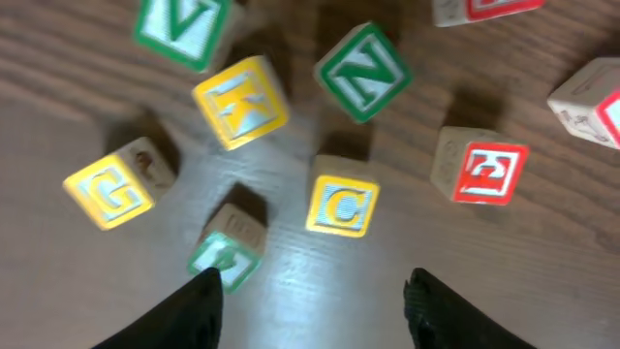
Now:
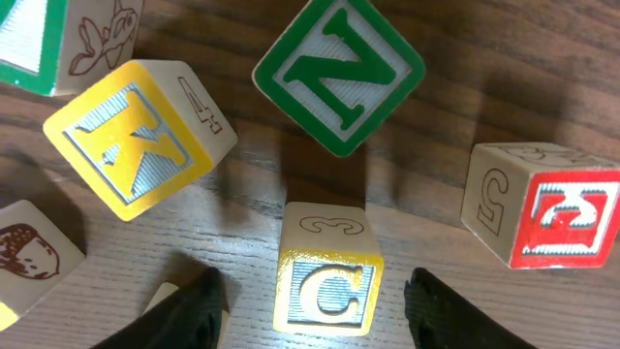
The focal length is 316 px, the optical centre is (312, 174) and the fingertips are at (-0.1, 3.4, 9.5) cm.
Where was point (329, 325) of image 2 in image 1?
[340, 228]
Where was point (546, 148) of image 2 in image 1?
[485, 132]
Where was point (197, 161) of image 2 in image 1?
[278, 117]
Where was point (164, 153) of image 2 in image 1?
[260, 111]
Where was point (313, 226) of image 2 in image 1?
[336, 166]
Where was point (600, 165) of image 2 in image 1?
[508, 142]
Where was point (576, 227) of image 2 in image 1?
[492, 178]
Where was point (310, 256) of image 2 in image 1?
[335, 182]
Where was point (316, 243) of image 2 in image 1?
[338, 175]
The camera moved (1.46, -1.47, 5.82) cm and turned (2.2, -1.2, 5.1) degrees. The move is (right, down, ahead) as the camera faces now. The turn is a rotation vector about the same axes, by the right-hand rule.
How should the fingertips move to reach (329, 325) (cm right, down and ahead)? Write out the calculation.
In image 1: (340, 228)
Lens distortion: small
With the camera's turn undone = (340, 228) rotated by (-2.2, 1.2, -5.1) degrees = (352, 238)
Disparity in y = 238 - 325 = -87 px
Pixels from centre = 238 - 174 = 64 px
Depth = (focal length × move down - pixels from centre × move ahead) / disparity = (316 × (-1.47) - 64 × 5.82) / (-87) = (-464.52 - 372.48) / (-87) = -837 / (-87) = 9.6 cm
Right of the camera = (x - centre x) × depth / focal length = (329 - 312) × 9.6 / 316 = 0.5 cm
Down from the camera = (y - centre y) × depth / focal length = (325 - 174) × 9.6 / 316 = 4.6 cm
From the fingertips = (right, down, depth) - fingertips = (0.5, 4.6, 9.6) - (-0.1, 3.4, 9.5) = (0.6, 1.2, 0.1) cm
Between the fingers? maybe
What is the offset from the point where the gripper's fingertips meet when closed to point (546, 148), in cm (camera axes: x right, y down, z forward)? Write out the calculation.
In image 1: (485, 132)
Lens distortion: small
With the camera's turn undone = (485, 132) rotated by (-2.2, 1.2, -5.1) degrees = (489, 128)
Disparity in x = 489 - 546 = -57 px
Pixels from centre = 489 - 312 = 177 px
Depth = (focal length × move right - pixels from centre × move ahead) / disparity = (316 × 1.46 - 177 × 5.82) / (-57) = (461.36 - 1030.14) / (-57) = -568.78 / (-57) = 10.0 cm
Right of the camera = (x - centre x) × depth / focal length = (546 - 312) × 10.0 / 316 = 7.4 cm
Down from the camera = (y - centre y) × depth / focal length = (148 - 174) × 10.0 / 316 = -0.8 cm
From the fingertips = (right, down, depth) - fingertips = (7.4, -0.8, 10.0) - (-0.1, 3.4, 9.5) = (7.5, -4.2, 0.5) cm
Between the fingers? no
